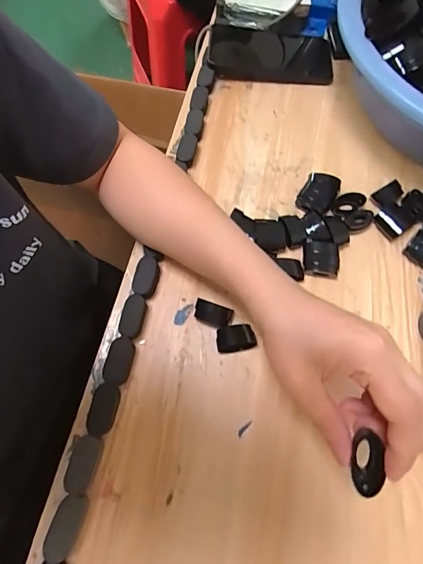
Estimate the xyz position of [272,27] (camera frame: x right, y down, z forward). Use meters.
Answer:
(0.084, -0.350, 0.448)

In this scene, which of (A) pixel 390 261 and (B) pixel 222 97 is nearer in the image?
(A) pixel 390 261

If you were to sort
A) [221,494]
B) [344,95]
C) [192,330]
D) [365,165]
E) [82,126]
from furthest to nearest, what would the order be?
[344,95], [365,165], [192,330], [221,494], [82,126]

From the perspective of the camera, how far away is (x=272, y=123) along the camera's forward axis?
1.387ft

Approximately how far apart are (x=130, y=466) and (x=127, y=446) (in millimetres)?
14

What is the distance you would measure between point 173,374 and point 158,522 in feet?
0.33

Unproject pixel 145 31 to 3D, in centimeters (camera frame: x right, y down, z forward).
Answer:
(-18.2, -68.9, 89.1)

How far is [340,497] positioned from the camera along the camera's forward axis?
0.30 metres

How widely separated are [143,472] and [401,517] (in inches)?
7.37

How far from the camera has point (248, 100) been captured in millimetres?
424

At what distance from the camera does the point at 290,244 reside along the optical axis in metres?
0.37

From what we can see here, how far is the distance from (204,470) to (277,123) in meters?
0.36

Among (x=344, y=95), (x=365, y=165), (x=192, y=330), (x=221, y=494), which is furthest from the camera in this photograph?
(x=344, y=95)

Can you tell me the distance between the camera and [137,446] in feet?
1.05

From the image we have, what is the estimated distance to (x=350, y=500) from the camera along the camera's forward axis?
294mm

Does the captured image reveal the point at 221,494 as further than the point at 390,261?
No

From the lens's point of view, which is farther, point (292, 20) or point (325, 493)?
point (292, 20)

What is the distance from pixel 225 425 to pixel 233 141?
0.958 feet

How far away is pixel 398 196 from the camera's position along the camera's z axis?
0.38 m

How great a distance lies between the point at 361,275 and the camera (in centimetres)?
38.1

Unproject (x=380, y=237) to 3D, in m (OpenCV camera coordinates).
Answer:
(0.174, -0.050, 0.379)

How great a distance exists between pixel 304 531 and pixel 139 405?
0.481 feet

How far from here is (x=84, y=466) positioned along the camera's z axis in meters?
0.32
